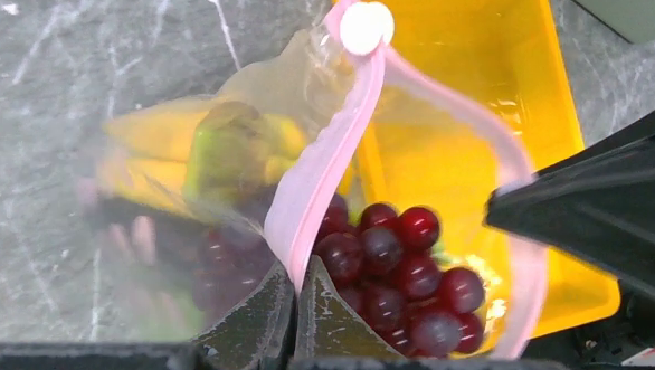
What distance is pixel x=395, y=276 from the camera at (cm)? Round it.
21 cm
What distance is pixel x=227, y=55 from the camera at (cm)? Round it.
48 cm
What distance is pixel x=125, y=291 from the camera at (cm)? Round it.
41 cm
